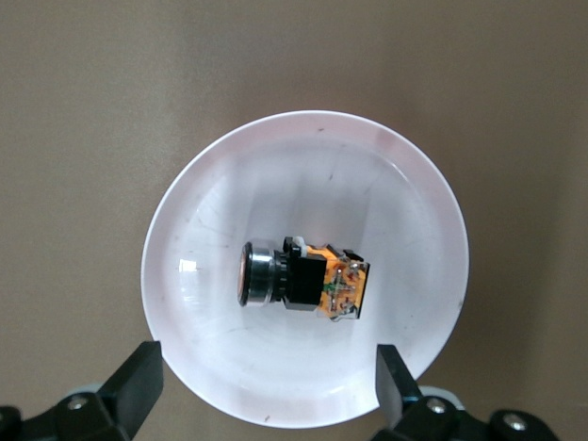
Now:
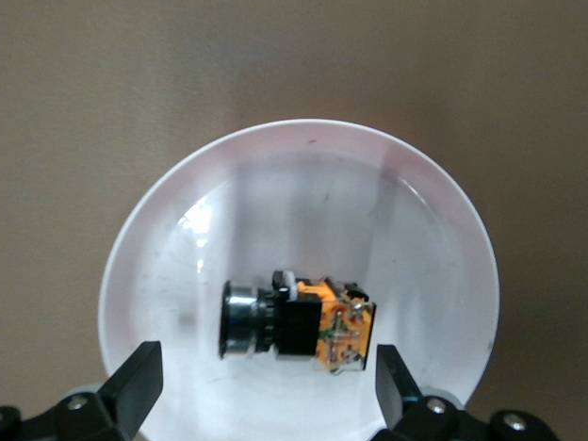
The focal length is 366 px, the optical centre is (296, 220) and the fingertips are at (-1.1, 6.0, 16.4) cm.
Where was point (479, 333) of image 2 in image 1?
[451, 294]
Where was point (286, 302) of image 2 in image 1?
[298, 258]
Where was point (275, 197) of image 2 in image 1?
[288, 175]
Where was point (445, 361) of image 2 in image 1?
[423, 319]
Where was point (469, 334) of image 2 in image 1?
[444, 296]
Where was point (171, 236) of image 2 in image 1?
[199, 206]
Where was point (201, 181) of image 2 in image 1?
[225, 160]
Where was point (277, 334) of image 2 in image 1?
[289, 287]
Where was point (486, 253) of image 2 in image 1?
[460, 228]
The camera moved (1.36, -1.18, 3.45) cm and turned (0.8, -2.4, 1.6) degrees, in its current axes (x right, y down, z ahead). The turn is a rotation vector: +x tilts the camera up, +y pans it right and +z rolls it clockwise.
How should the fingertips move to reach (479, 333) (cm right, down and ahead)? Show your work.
Match in image 1: (451, 294)
Lens distortion: small
Without the rotation = (451, 294) rotated by (-0.8, 2.4, -1.6) degrees = (472, 296)
Disparity in y = 296 − 333 = -37 px
Pixels from centre = 296 − 220 = 76 px
Depth = (focal length × move down − pixels from centre × move ahead) / disparity = (366 × (-1.18) − 76 × 3.45) / (-37) = (-431.88 − 262.2) / (-37) = -694.08 / (-37) = 18.8 cm
Right of the camera = (x − centre x) × depth / focal length = (479 − 296) × 18.8 / 366 = 9.4 cm
Down from the camera = (y − centre y) × depth / focal length = (333 − 220) × 18.8 / 366 = 5.8 cm
From the fingertips = (right, down, depth) − fingertips = (9.4, 5.8, 18.8) − (-1.1, 6.0, 16.4) = (10.5, -0.2, 2.4) cm
If I closed now, would that point be between the fingertips? no
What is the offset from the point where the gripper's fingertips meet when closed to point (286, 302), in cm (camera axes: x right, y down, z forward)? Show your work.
Match in image 1: (298, 258)
Lens distortion: small
Without the rotation = (298, 258) rotated by (-0.8, 2.4, -1.6) degrees = (314, 263)
Disparity in y = 263 − 302 = -39 px
Pixels from centre = 263 − 220 = 43 px
Depth = (focal length × move down − pixels from centre × move ahead) / disparity = (366 × (-1.18) − 43 × 3.45) / (-39) = (-431.88 − 148.35) / (-39) = -580.23 / (-39) = 14.9 cm
Right of the camera = (x − centre x) × depth / focal length = (286 − 296) × 14.9 / 366 = -0.4 cm
Down from the camera = (y − centre y) × depth / focal length = (302 − 220) × 14.9 / 366 = 3.3 cm
From the fingertips = (right, down, depth) − fingertips = (-0.4, 3.3, 14.9) − (-1.1, 6.0, 16.4) = (0.7, -2.7, -1.5) cm
If I closed now, would that point be between the fingertips? no
